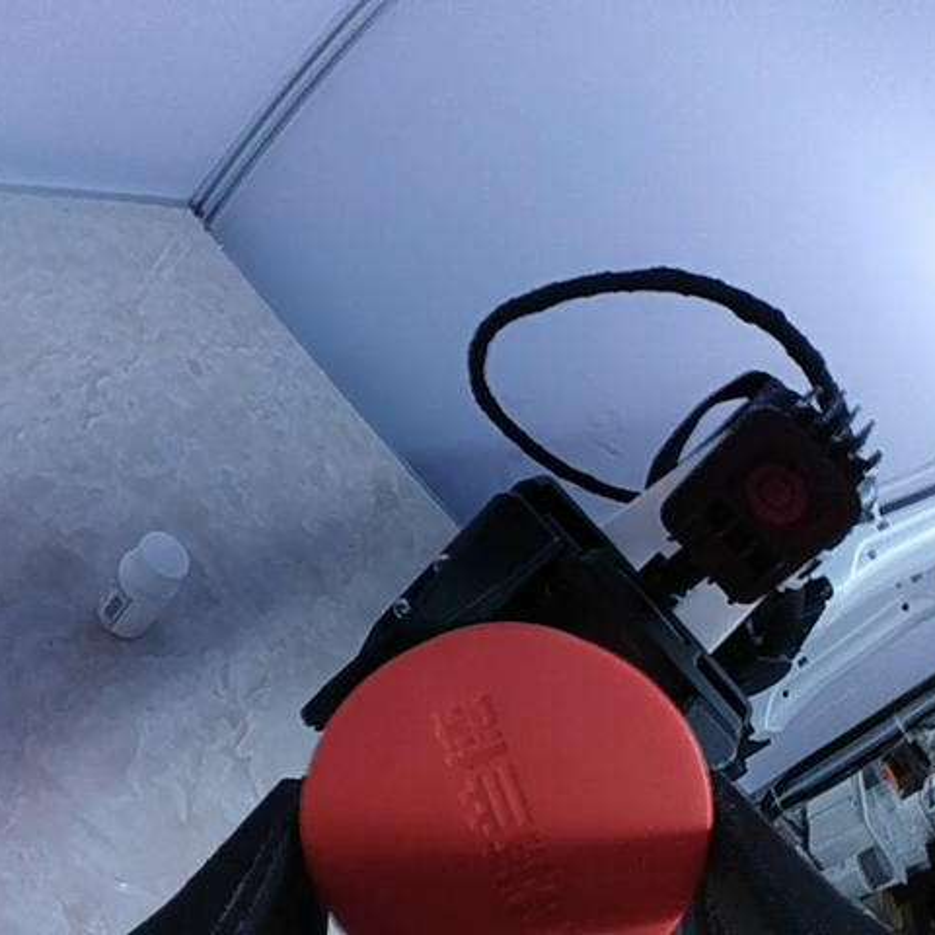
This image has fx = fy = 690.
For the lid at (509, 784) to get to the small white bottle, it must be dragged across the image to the left.
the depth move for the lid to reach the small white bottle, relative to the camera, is farther
